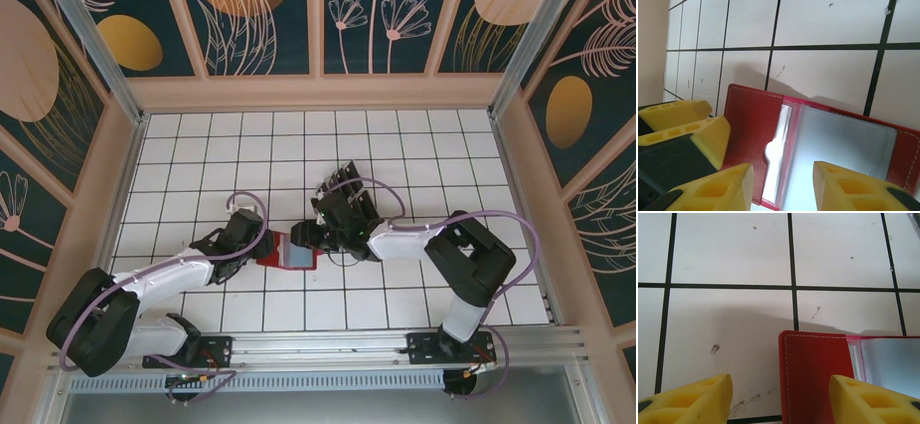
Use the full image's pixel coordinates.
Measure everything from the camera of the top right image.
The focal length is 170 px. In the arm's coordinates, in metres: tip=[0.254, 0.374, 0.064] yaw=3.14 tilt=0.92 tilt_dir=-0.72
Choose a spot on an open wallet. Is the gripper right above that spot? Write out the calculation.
Open wallet: at (752, 127)
Going straight down, the gripper lands at: (828, 157)
Offset right in the picture: about -0.059 m
Offset up in the picture: about 0.023 m
Picture right, in the arm's axes = (cos(yaw), sin(yaw)) = (cos(3.14), sin(3.14)) = (-1.000, 0.002)
Picture up, in the arm's axes = (-sin(yaw), cos(yaw)) = (-0.002, -1.000)
Move = offset right * picture right + offset up * picture up = -0.059 * (-1.000, 0.002) + 0.023 * (-0.002, -1.000) = (0.059, -0.023) m
Target = tip + move = (0.254, 0.374) + (0.059, -0.023) = (0.313, 0.351) m
Length of the move = sqrt(0.059^2 + (-0.023)^2) = 0.063 m
Lined up (within 0.02 m)? 0.063 >= 0.02, so no
